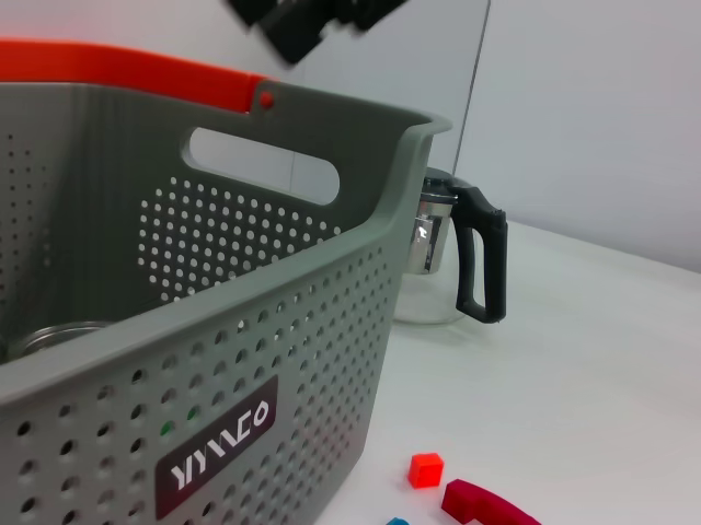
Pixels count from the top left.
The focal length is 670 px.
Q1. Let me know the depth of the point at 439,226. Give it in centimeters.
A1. 54.8 centimeters

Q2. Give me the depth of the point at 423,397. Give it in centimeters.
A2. 46.1 centimeters

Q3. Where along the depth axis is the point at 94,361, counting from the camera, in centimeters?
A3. 14.7 centimeters

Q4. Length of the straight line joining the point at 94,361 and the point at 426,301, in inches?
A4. 17.7 inches

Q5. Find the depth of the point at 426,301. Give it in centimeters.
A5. 57.8 centimeters

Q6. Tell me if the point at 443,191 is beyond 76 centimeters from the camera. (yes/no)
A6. no

